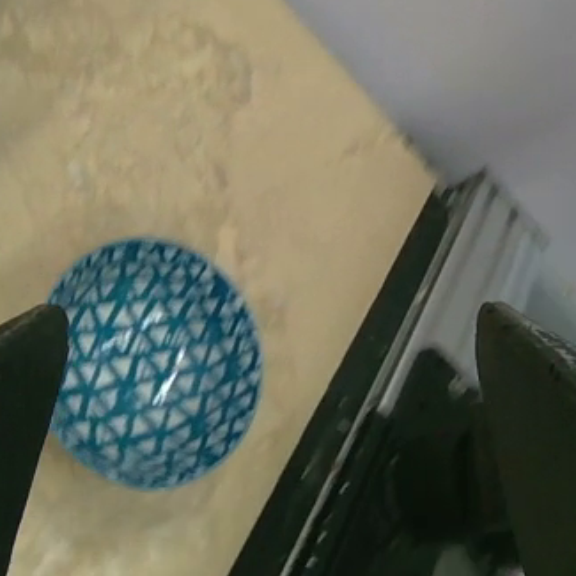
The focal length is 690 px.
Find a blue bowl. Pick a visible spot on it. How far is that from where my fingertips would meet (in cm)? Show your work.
Where the fingertips would meet: pixel (270, 319), depth ≈ 14.8 cm
Blue bowl: pixel (160, 396), depth ≈ 36.2 cm
Ahead = object depth - fingertip depth = 36.2 - 14.8 = 21.4 cm
Right of the fingertips ≈ -7.0 cm
Down from the fingertips ≈ 7.7 cm
Total distance = sqrt(ahead^2 + right^2 + down^2) = sqrt(21.4^2 + (-7.0)^2 + 7.7^2) = 23.8 cm
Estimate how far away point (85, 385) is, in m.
0.34
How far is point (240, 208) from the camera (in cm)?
45.8
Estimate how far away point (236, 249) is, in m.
0.44
